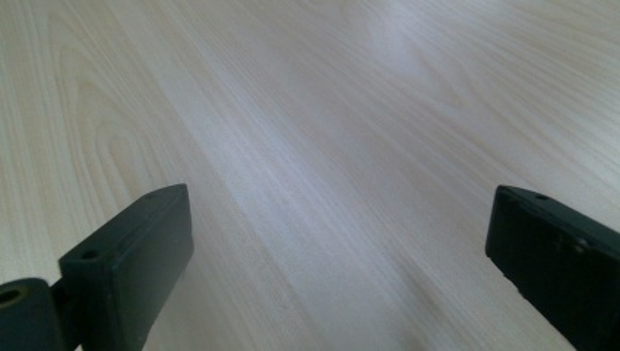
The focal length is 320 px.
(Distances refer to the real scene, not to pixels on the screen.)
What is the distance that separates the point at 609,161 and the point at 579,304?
134 mm

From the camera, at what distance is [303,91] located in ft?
0.593

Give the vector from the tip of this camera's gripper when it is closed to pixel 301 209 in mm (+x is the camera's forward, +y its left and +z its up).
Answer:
(30, 12, -9)

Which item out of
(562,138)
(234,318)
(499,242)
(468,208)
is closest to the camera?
(499,242)

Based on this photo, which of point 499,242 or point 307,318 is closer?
point 499,242

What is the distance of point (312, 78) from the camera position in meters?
0.186

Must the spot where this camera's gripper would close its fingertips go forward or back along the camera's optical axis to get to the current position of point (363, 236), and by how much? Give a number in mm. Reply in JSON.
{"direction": "forward", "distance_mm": 24}

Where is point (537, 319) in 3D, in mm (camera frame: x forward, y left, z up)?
(120, -86, -55)

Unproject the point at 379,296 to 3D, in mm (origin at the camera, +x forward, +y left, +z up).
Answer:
(124, -27, -47)

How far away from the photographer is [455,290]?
0.125m

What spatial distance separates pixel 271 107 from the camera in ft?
0.572

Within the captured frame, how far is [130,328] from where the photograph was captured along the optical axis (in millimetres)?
64

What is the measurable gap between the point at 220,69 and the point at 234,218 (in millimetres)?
99

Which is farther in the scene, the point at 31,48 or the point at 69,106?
the point at 31,48

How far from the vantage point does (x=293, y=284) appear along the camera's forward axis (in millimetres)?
126

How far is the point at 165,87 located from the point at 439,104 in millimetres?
155

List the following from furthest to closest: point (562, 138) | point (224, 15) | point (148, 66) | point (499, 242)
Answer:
point (224, 15), point (148, 66), point (562, 138), point (499, 242)

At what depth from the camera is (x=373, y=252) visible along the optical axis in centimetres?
13.3

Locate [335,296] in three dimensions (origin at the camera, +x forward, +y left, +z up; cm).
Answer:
(12.4, -1.0, -4.7)

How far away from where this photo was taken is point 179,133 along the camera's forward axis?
0.541ft

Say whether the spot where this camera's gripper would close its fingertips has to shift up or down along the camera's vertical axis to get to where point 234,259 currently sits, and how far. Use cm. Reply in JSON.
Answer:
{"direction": "down", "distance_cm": 2.8}

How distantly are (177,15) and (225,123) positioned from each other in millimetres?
107

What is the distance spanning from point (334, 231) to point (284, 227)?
0.022 meters

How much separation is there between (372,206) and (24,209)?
0.516ft

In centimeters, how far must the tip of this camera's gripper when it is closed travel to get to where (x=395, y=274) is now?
4.5

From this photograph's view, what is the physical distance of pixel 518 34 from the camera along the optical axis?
20.8cm
